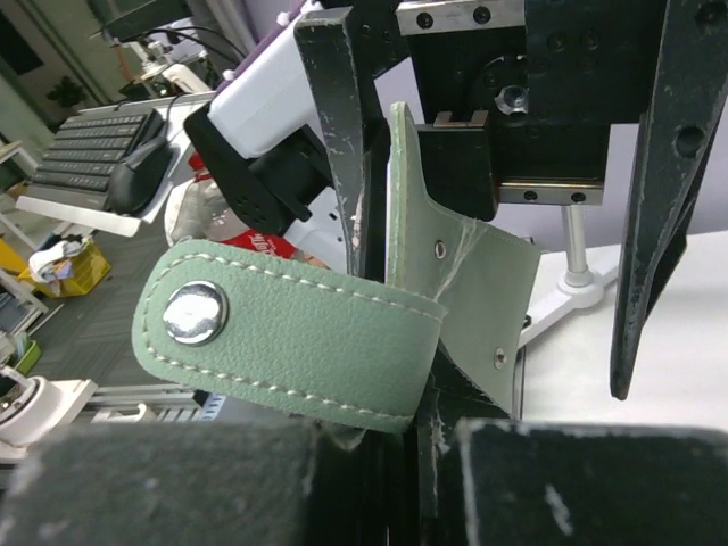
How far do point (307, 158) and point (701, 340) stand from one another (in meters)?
0.481

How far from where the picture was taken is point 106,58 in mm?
4571

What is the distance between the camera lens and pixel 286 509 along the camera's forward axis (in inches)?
1.24

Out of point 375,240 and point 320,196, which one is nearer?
point 375,240

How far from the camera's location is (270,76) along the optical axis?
1.162ft

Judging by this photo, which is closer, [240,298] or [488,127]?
[240,298]

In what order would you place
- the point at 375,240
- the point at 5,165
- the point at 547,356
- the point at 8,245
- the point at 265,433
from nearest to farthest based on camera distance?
the point at 265,433 → the point at 375,240 → the point at 547,356 → the point at 8,245 → the point at 5,165

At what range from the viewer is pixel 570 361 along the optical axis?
0.587 meters

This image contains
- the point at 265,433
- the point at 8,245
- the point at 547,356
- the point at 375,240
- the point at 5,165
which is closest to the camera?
the point at 265,433

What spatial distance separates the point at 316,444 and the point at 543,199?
7.71 inches

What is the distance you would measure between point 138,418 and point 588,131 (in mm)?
855

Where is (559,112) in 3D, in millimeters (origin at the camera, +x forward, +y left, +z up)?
(169, -69, 57)

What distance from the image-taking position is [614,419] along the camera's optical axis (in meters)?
0.512

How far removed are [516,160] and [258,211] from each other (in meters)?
0.300

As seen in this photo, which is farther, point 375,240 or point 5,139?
point 5,139

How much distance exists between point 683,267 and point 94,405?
3.200 feet

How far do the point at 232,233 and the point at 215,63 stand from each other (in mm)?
230

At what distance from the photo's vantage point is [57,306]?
135.32 inches

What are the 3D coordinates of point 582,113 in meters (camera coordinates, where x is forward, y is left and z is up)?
(0.165, -0.076, 0.056)

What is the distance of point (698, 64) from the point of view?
125 millimetres

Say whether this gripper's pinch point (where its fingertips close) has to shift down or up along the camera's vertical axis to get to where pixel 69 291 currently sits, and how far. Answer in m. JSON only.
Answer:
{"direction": "down", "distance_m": 0.106}

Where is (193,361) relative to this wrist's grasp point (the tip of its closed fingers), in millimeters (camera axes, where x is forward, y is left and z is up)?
(-69, 39, 3)

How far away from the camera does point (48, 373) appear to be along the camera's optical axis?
2.799 m

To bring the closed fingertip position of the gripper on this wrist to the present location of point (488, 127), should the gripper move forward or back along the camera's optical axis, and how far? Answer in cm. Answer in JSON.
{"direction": "forward", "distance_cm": 4.3}

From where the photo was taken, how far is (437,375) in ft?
0.315

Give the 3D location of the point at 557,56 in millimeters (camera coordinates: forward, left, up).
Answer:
(154, -63, 70)

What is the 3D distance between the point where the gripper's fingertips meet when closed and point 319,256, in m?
0.344
